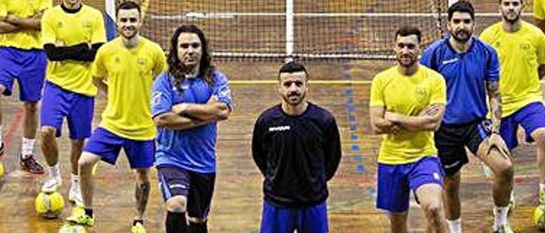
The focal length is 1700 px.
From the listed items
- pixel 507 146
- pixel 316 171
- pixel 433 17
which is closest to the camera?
pixel 316 171

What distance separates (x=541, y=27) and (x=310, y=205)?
14.1 ft

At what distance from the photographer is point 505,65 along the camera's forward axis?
48.0 ft

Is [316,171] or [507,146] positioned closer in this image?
[316,171]

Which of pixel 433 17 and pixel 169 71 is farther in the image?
pixel 433 17

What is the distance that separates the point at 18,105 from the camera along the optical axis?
18471 mm

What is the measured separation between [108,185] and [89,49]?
5.89 ft

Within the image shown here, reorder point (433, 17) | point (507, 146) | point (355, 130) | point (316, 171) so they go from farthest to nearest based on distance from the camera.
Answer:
point (433, 17)
point (355, 130)
point (507, 146)
point (316, 171)

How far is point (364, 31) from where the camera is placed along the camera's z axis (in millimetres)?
21225

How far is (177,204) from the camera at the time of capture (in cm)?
1324

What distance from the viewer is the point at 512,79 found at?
14627mm

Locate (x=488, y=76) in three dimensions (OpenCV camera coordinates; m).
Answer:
(1.77, -0.33, 13.90)

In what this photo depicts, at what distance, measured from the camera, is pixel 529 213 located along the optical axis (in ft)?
50.4

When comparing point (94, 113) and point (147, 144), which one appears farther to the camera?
point (94, 113)

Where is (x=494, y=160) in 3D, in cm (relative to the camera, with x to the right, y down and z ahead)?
(181, 36, 1386)

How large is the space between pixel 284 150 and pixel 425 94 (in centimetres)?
141

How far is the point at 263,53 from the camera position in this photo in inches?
802

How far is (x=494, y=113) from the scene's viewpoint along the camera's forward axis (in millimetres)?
13872

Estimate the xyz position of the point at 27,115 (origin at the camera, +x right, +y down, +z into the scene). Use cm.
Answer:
(-233, -1, 1614)

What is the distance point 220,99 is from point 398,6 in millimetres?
9293

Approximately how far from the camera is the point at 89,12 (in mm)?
14899

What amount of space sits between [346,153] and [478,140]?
126 inches

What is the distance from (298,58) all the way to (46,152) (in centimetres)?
564
